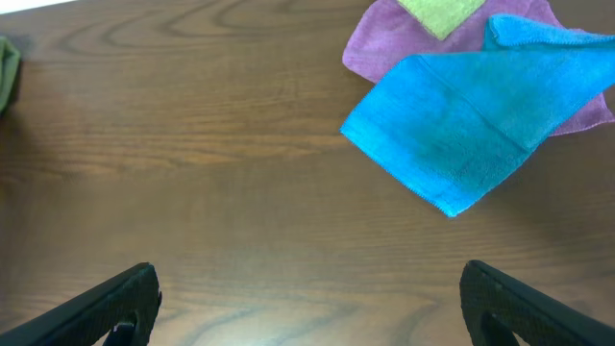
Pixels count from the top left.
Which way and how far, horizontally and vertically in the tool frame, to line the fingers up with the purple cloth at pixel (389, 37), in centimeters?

10.8 cm right and 6.3 cm up.

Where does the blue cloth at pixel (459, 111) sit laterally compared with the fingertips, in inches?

6.8 in right.

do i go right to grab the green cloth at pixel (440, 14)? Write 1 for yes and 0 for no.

1

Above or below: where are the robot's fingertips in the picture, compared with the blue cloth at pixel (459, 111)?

Below.

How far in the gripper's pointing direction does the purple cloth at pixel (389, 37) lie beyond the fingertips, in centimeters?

37.1 cm.

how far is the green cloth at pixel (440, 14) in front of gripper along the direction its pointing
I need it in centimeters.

35.2 cm.

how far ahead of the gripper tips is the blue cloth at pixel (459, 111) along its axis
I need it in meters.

0.277 m.

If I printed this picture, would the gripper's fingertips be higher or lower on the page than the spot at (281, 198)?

Lower.

